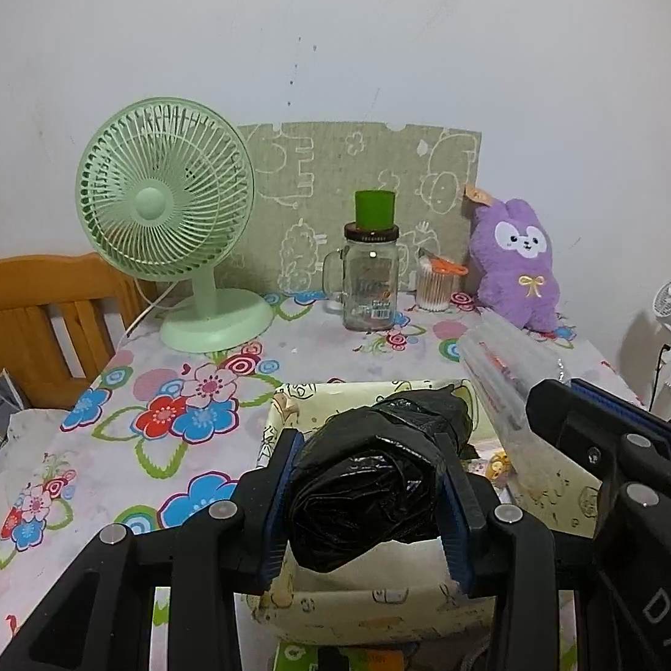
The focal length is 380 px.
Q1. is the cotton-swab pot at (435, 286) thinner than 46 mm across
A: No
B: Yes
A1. A

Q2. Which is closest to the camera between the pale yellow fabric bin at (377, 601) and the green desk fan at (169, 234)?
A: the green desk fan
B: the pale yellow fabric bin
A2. B

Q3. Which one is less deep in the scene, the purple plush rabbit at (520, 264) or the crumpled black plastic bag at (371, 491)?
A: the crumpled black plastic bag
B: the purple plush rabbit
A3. A

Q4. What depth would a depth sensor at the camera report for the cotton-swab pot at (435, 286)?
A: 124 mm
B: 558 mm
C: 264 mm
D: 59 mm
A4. B

